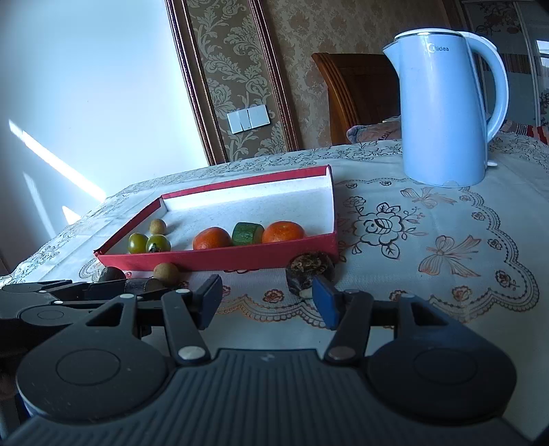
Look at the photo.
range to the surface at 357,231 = 269 mm
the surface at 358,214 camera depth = 299 mm
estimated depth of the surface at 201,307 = 93 mm
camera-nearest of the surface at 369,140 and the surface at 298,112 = the surface at 369,140
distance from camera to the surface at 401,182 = 349 mm
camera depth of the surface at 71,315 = 108 mm
